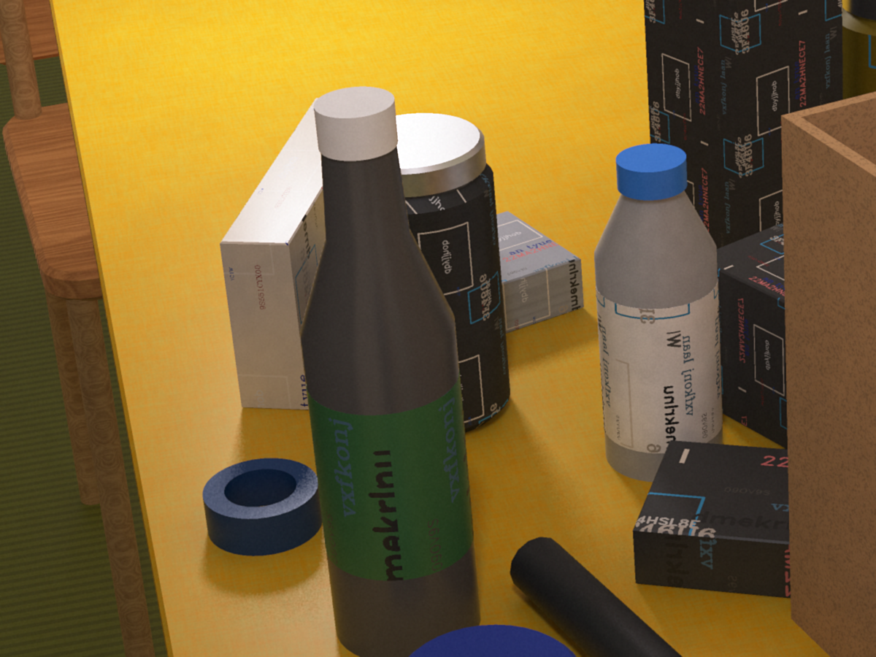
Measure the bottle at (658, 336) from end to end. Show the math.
True span ≈ 13.8 cm
Edge pixels: (650, 143), (663, 454)
Span in the image = √((663 − 650)² + (454 − 143)²) = 311 px
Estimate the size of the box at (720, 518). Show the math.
True span ≈ 6.2 cm
Edge pixels: (640, 512), (788, 523)
Span in the image = √((788 − 640)² + (523 − 512)²) = 148 px
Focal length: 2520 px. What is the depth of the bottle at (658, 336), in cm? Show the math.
Distance = focal length × true span / span in the image = 2520 × 13.8 / 311 = 111.8 cm
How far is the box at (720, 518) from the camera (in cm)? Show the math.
Distance = focal length × true span / span in the image = 2520 × 6.2 / 148 = 105.6 cm
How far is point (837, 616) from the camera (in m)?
0.975
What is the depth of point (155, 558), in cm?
109.4
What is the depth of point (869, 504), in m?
0.926
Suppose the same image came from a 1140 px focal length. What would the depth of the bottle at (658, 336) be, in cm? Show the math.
Distance = focal length × true span / span in the image = 1140 × 13.8 / 311 = 50.6 cm
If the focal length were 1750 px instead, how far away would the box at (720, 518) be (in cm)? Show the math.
Distance = focal length × true span / span in the image = 1750 × 6.2 / 148 = 73.3 cm
